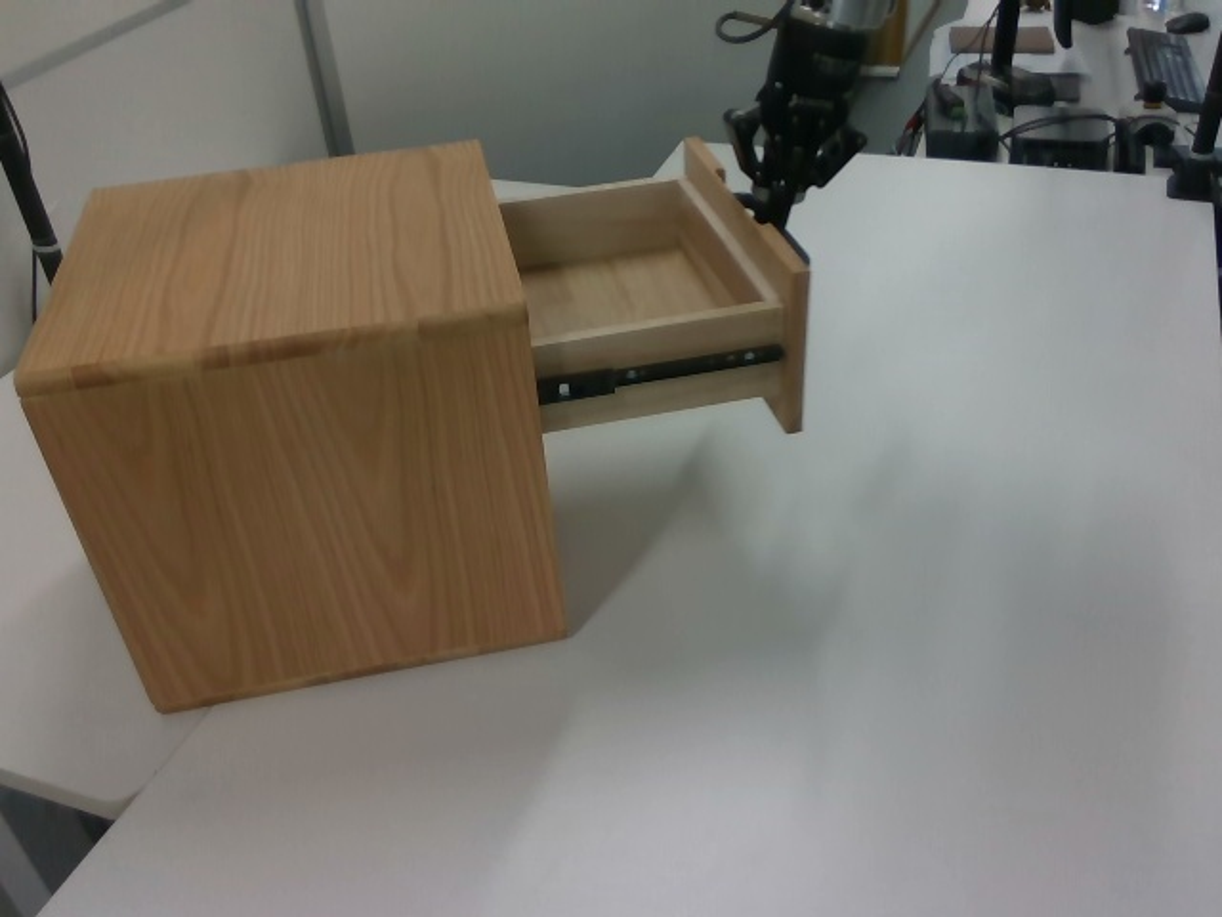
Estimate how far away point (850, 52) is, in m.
0.942
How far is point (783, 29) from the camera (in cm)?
95.8
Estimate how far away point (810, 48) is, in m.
0.938
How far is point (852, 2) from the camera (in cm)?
91.1
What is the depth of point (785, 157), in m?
0.999
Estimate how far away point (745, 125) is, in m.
0.977
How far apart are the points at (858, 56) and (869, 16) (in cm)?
3.5
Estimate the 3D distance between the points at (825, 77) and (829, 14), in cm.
5.0
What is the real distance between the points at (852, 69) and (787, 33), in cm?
6.1
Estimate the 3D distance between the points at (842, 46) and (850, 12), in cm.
2.8
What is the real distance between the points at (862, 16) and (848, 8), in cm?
1.4
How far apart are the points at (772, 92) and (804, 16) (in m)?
0.065
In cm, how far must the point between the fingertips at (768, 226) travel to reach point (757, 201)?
2.9
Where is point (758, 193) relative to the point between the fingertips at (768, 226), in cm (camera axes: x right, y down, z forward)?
-1.1, -2.5, -1.8
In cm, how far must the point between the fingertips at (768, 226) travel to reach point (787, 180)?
4.4
